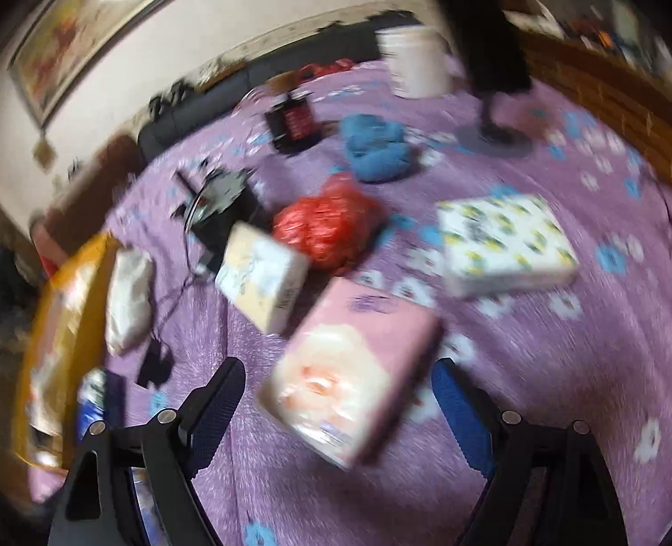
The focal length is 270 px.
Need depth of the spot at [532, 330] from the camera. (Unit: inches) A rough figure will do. It's about 4 inches away.
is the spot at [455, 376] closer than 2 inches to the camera no
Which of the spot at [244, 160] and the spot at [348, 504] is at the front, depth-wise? Pretty sure it's the spot at [348, 504].
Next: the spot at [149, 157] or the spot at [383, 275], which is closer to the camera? The closer one is the spot at [383, 275].
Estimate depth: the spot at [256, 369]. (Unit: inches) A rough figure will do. Its depth is about 6 inches.
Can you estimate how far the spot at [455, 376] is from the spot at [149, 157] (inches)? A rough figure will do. Around 73 inches.
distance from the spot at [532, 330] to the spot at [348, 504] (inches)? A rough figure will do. Straight line: 5 inches.
